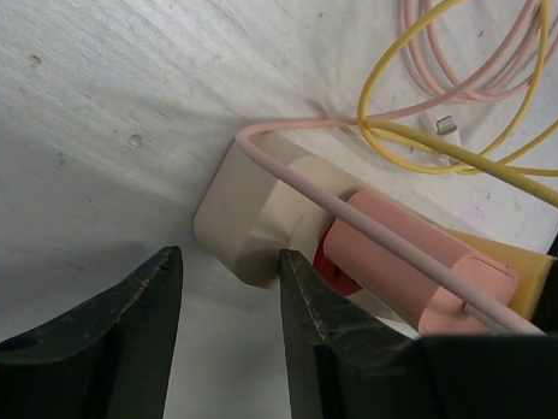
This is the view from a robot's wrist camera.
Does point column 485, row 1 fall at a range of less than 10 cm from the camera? no
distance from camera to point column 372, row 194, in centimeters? 15.6 cm
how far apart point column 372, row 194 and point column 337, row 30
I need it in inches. 2.3 in
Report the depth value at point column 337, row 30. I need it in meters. 0.163 m
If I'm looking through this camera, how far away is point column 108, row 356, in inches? 2.9 in
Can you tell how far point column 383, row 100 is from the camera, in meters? 0.190 m
